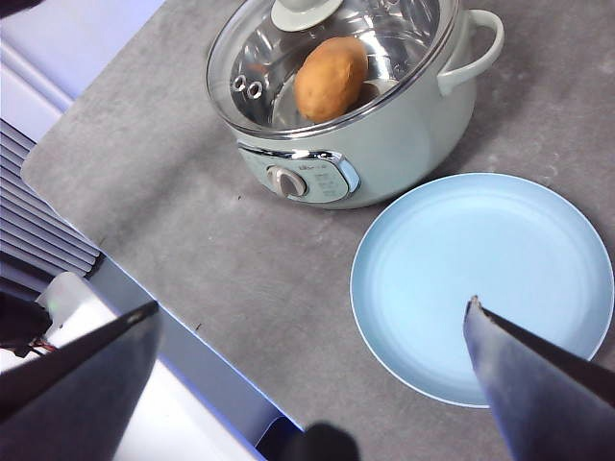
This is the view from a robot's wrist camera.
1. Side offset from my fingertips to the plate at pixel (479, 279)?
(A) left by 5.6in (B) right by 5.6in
B
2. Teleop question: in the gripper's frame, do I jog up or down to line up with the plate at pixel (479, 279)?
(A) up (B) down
B
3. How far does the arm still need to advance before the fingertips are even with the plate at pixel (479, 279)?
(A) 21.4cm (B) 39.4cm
A
